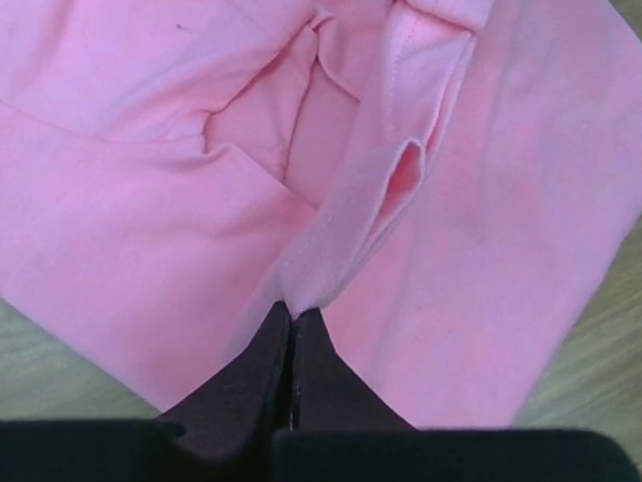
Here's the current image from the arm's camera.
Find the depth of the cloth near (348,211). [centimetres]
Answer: 15.0 cm
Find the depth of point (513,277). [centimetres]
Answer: 26.5 cm
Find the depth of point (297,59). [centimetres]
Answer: 25.7 cm
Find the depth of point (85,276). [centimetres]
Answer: 24.1 cm
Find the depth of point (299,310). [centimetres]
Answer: 14.3 cm
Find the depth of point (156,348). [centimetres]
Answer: 24.3 cm
